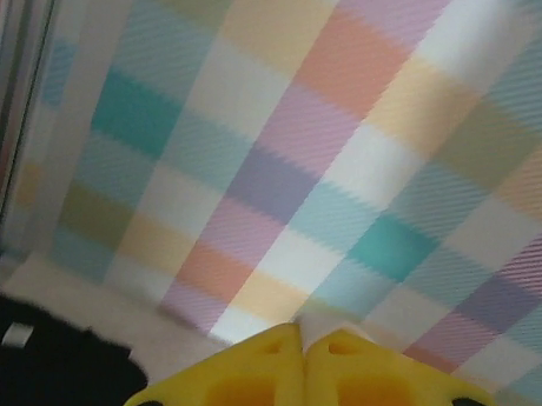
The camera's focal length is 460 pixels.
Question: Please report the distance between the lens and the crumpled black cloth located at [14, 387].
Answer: roughly 52.2 cm

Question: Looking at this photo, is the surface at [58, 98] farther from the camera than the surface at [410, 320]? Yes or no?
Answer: no

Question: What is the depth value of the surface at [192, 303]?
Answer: roughly 69.6 cm

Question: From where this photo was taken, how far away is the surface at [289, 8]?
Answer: roughly 42.9 cm

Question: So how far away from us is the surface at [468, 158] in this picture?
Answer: roughly 49.0 cm

